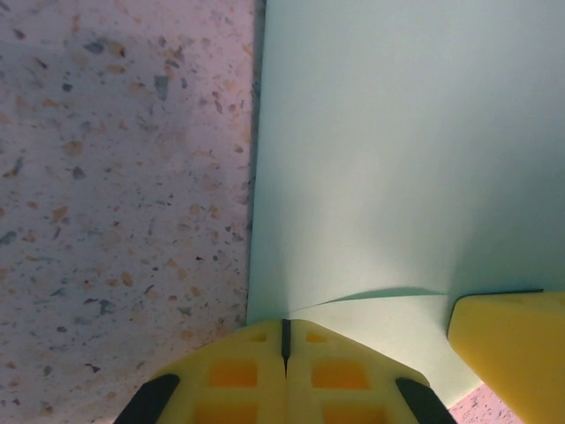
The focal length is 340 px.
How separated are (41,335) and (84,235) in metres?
0.023

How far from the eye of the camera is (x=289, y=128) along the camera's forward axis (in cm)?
7.8

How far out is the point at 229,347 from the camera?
74mm

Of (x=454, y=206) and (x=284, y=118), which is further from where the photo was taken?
(x=454, y=206)

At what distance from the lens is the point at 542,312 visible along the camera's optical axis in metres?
0.081

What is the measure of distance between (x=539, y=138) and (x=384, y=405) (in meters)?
0.110

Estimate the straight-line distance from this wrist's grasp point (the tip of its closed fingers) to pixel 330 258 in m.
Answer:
0.025

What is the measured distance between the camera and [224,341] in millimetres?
76

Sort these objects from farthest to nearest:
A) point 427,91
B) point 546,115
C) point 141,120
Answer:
point 546,115, point 427,91, point 141,120

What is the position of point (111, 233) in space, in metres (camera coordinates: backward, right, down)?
(-0.069, -0.035, 0.004)

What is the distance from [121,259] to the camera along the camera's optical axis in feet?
0.235

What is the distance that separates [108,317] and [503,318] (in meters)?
0.099

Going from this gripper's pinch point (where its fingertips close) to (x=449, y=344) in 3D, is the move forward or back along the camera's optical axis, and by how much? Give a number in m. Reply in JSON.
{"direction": "forward", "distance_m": 0.036}

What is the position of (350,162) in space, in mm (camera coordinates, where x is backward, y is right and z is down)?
(-88, 17, -12)

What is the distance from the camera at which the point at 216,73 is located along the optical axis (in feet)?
0.225

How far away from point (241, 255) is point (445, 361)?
100 millimetres

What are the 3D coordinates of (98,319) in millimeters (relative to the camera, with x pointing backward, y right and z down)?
(-73, -39, 23)

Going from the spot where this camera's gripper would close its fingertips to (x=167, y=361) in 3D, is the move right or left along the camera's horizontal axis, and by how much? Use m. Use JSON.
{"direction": "left", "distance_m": 0.029}

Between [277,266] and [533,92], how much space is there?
0.099 meters

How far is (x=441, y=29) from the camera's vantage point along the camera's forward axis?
8.7 centimetres

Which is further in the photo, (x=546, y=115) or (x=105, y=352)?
(x=546, y=115)

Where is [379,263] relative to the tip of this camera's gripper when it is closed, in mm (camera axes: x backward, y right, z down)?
(-9, 27, -19)

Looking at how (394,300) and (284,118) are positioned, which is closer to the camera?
(284,118)

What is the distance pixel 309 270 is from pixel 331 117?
4.0 cm

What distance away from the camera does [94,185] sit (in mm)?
65

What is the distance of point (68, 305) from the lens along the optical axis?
70 mm

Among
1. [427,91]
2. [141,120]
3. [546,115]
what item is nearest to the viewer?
[141,120]
